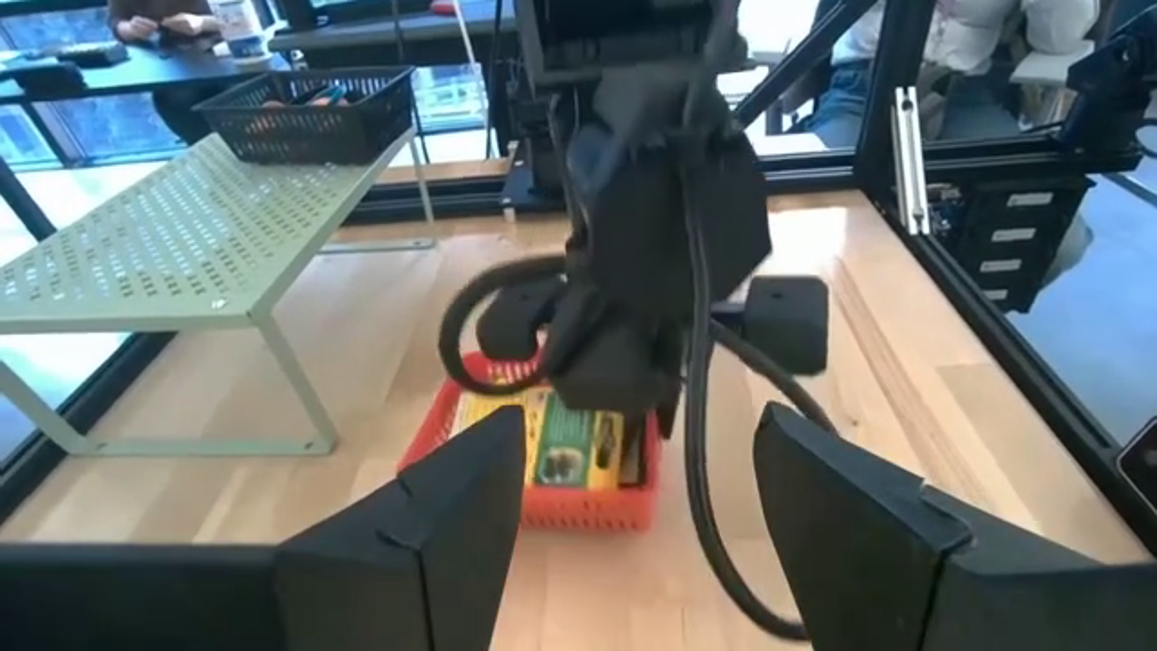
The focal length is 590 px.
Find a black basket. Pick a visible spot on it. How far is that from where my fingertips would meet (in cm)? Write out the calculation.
Where the fingertips would meet: pixel (638, 433), depth ≈ 11.0 cm
Black basket: pixel (295, 134), depth ≈ 49.3 cm
Forward = object depth − fingertip depth = 49.3 − 11.0 = 38.3 cm
Right of the fingertips ≈ -25.5 cm
Down from the fingertips ≈ -18.6 cm
Distance = √(forward² + right² + down²) = √(38.3² + (-25.5)² + (-18.6)²) = 49.6 cm
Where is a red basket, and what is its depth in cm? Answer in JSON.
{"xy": [555, 507], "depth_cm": 33.8}
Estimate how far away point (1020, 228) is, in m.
0.679
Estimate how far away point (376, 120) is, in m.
0.496
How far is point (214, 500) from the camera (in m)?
0.402
